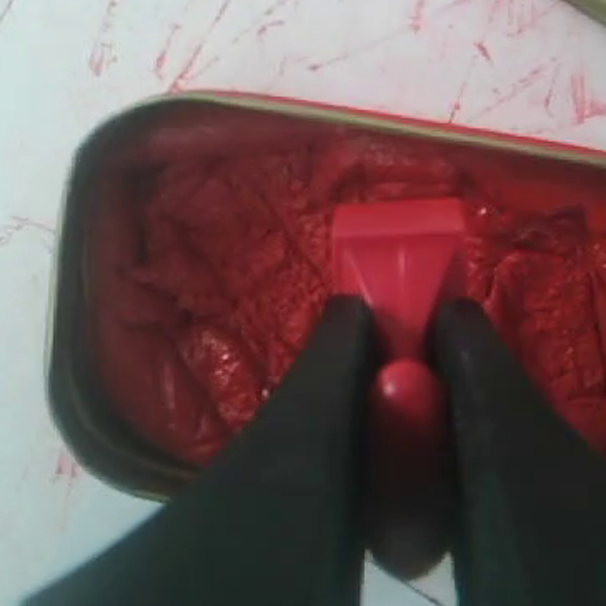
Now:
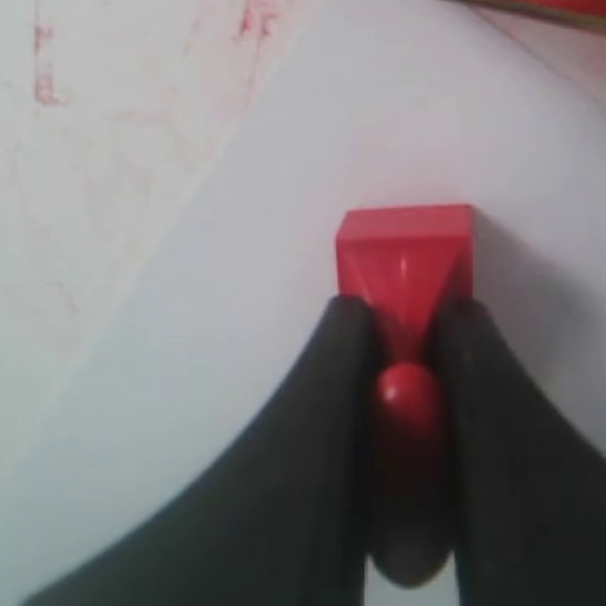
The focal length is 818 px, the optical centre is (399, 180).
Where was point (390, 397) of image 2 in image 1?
moved
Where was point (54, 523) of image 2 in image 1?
out of view
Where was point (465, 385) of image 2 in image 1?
on the gripper
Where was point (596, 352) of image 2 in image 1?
out of view
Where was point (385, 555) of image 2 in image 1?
on the gripper
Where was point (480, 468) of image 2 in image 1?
on the gripper
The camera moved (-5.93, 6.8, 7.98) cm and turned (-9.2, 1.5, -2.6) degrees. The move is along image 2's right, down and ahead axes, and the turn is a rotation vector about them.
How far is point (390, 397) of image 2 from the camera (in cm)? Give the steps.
Same point in image 1: it moved, so can't triangulate
Estimated depth ≈ 10.4 cm
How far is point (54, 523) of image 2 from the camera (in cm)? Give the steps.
Same point in image 1: out of view, so can't triangulate
Estimated depth ≈ 14.2 cm
